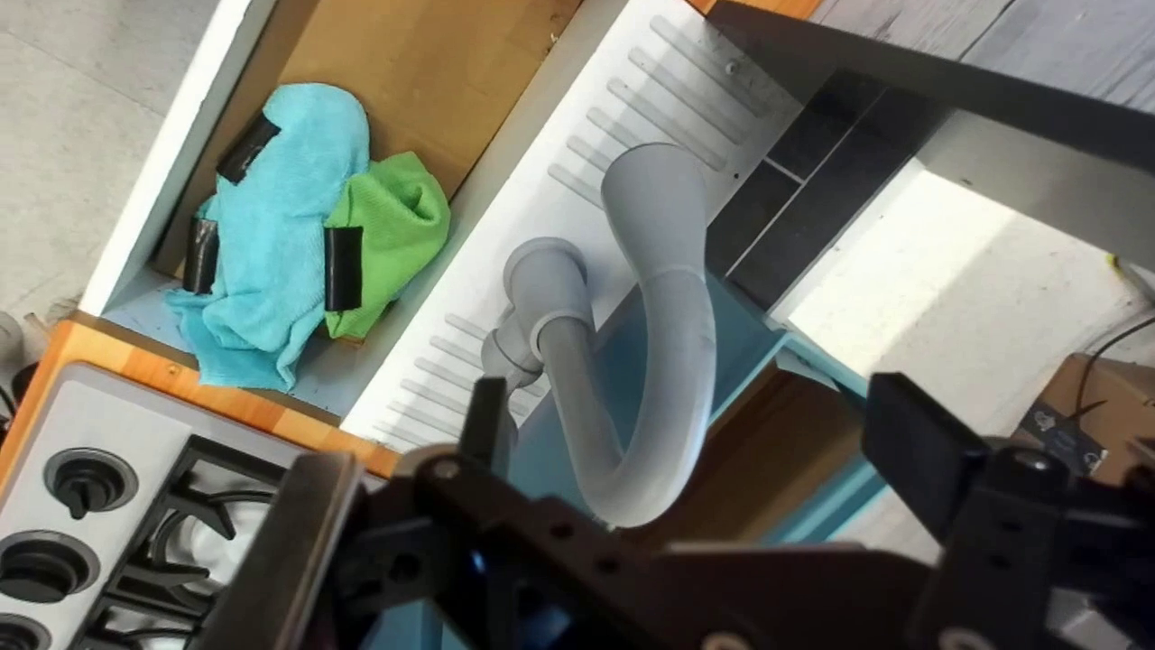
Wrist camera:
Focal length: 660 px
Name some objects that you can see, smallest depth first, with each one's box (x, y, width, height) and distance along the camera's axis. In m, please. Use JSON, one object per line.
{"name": "green cloth", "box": [324, 152, 126, 187], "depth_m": 0.365}
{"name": "blue cloth", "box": [166, 84, 203, 307], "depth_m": 0.409}
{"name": "gas stove", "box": [0, 364, 301, 286], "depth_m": 0.417}
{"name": "cardboard box", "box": [1011, 354, 144, 131], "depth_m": 1.152}

